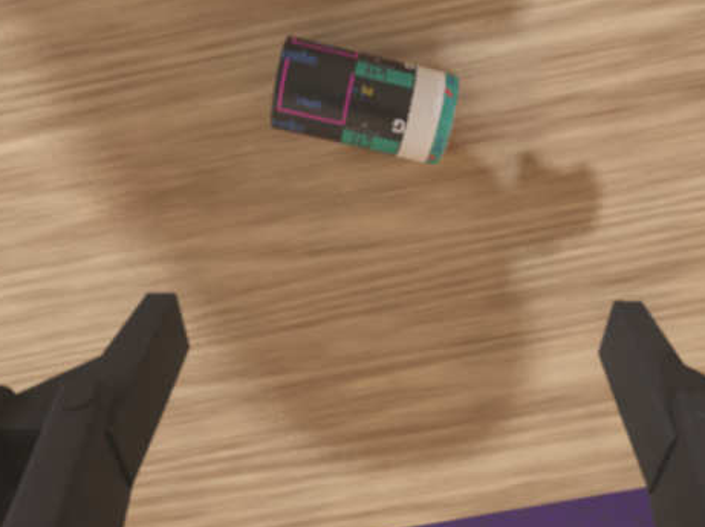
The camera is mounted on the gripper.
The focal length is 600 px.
Query: If you measured from the camera, would the surface at (x=398, y=138) or the surface at (x=146, y=466) be closer?
Result: surface at (x=398, y=138)
Query: What distance separates the battery at pixel (x=363, y=100) from the camera (inches)? Digits only.
Result: 8
Query: How far does the surface at (x=20, y=148) lie from the point of view of this shot (inches)? Digits only.
Result: 10
